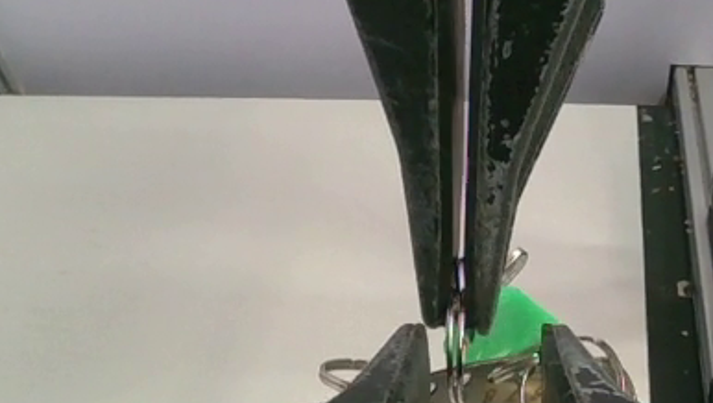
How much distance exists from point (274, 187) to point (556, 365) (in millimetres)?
593

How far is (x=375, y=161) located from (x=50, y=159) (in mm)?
303

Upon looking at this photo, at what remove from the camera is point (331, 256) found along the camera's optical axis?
624 mm

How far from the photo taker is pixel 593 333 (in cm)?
51.9

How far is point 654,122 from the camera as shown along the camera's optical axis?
27.62 inches

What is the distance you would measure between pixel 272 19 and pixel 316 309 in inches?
14.02

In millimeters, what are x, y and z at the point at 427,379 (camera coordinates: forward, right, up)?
(129, 12, -29)

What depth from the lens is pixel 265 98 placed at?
0.81m

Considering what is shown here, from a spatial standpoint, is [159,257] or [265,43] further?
[265,43]

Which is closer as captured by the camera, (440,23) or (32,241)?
(440,23)

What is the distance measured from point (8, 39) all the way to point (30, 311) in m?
0.40

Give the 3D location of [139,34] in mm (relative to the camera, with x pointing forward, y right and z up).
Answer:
(872, -216, 169)

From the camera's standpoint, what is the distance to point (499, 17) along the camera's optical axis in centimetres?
12.0

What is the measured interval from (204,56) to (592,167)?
42.9 cm

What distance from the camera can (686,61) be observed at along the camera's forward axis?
74.0 centimetres

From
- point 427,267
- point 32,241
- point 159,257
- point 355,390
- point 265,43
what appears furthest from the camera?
point 265,43

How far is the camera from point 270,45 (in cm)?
84.2

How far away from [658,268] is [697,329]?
0.06 metres

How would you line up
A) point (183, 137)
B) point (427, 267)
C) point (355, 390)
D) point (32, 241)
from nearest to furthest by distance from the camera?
point (355, 390)
point (427, 267)
point (32, 241)
point (183, 137)

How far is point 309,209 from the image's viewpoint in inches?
26.39

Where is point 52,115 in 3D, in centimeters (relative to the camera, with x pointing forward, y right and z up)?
(84.9, -29.2, 8.2)

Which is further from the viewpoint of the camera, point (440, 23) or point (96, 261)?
point (96, 261)

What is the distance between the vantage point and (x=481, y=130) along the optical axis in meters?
0.13
